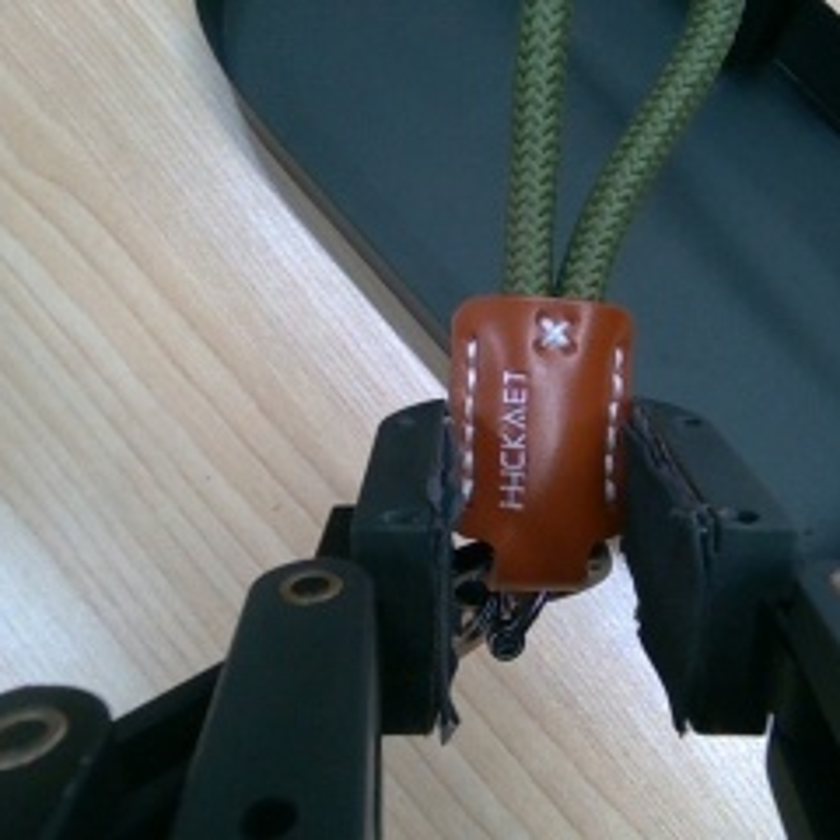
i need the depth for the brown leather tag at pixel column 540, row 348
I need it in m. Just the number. 0.084
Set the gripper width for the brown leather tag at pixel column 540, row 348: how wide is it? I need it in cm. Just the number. 1.9
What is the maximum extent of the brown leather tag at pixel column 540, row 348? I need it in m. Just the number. 0.033
